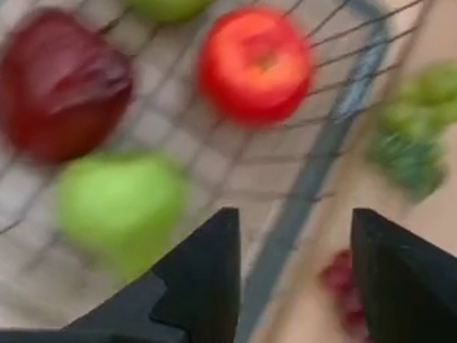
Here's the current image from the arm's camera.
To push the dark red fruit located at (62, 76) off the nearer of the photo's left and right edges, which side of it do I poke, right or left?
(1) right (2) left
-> (1) right
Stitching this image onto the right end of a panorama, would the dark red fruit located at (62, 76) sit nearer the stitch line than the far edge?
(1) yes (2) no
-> (1) yes
